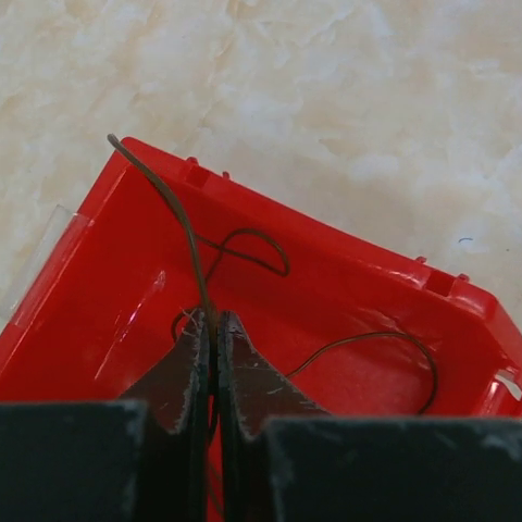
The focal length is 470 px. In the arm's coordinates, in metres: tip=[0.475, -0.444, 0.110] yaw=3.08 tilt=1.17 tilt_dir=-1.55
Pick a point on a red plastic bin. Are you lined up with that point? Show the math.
Red plastic bin: pixel (84, 337)
Going straight down, the gripper lands at: (250, 349)
Offset right in the picture ≈ -0.066 m
Offset up in the picture ≈ 0.002 m
Picture right, in the arm's axes = (cos(yaw), sin(yaw)) = (cos(3.08), sin(3.08)) = (-0.998, 0.062)
Picture up, in the arm's axes = (-sin(yaw), cos(yaw)) = (-0.062, -0.998)
Move = offset right · picture right + offset up · picture up = -0.066 · (-0.998, 0.062) + 0.002 · (-0.062, -0.998) = (0.066, -0.006) m
Goal = tip + move = (0.475, -0.444) + (0.066, -0.006) = (0.541, -0.450) m
Length of the move = √(0.066² + (-0.006)²) = 0.066 m
Lined up (within 0.02 m)? 0.066 ≥ 0.02, so no
